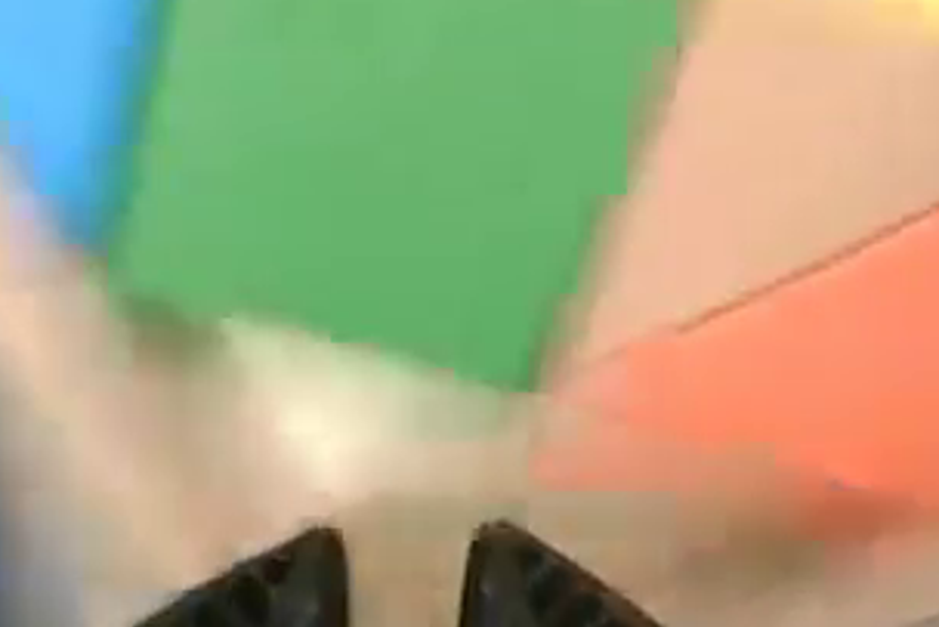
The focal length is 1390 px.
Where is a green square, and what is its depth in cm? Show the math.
Position in the image: (412, 72)
Opposite edges: (164, 54), (623, 190)
Size in the image = sqrt((623 - 164)^2 + (190 - 54)^2) = 479 px
Actual size: about 3.7 cm
Distance from the camera = focal length * actual size / size in the image = 1390 * 3.7 / 479 = 10.7 cm
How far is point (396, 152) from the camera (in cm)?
10.9
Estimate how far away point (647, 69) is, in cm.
10.6
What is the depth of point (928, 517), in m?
0.12
